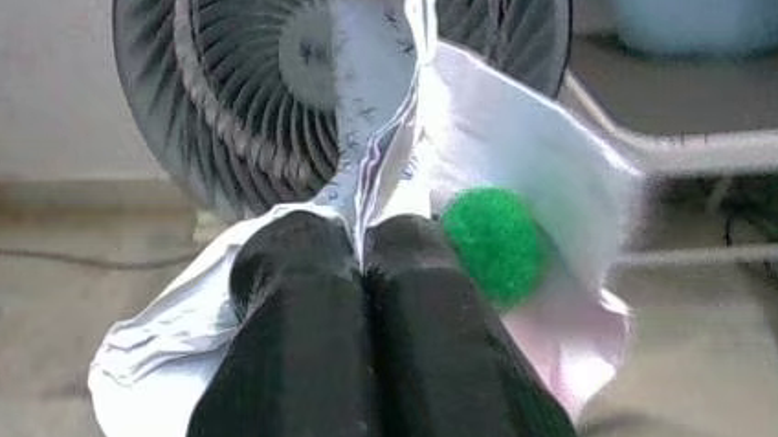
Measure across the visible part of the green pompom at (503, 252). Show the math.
Actual size ≈ 1.9 cm
Opposite edges: (470, 189), (527, 296)
Size in the image = √((527 − 470)² + (296 − 189)²) = 121 px
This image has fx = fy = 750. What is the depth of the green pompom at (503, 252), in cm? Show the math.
Depth = focal length × actual size / size in the image = 750 × 1.9 / 121 = 11.8 cm
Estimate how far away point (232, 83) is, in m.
0.44
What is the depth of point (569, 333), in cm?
12.1
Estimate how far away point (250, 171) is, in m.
0.46
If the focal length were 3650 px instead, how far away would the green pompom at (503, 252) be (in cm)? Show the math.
Depth = focal length × actual size / size in the image = 3650 × 1.9 / 121 = 57.3 cm
